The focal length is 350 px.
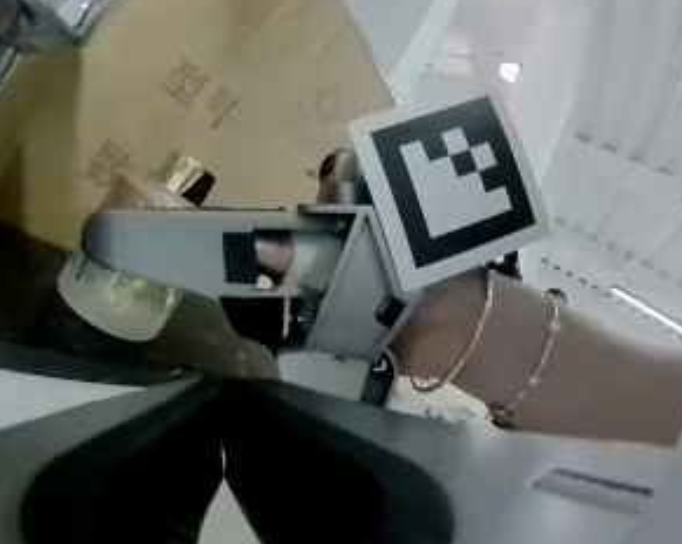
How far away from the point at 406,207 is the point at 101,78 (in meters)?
0.184

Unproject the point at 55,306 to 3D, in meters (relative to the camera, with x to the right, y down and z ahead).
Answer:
(-0.135, 0.022, 0.136)

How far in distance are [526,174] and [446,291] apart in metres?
0.059

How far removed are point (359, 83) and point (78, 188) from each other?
0.247 meters

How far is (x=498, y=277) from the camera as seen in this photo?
17.2 cm

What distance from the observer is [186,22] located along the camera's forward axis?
6.57 inches

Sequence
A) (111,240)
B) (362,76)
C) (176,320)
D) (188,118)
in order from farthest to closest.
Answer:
(362,76)
(176,320)
(188,118)
(111,240)

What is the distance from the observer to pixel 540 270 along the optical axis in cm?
620.6

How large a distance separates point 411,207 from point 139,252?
0.108m

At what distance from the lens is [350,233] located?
0.131 metres

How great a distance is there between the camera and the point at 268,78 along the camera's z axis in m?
0.229

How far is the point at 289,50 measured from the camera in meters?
0.226

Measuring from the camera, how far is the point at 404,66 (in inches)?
29.83

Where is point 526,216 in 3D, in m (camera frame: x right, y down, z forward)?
(0.074, -0.019, 0.142)

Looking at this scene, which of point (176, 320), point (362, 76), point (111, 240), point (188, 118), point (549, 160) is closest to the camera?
point (111, 240)

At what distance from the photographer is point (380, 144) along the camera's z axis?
0.129 m

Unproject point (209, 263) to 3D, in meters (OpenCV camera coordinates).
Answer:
(-0.050, -0.002, 0.131)

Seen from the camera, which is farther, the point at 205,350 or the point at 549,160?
the point at 549,160

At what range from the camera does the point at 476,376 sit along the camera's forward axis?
178 mm

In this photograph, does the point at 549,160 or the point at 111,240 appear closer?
the point at 111,240

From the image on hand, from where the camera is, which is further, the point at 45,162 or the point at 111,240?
the point at 45,162

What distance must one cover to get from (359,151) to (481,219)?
0.053 metres
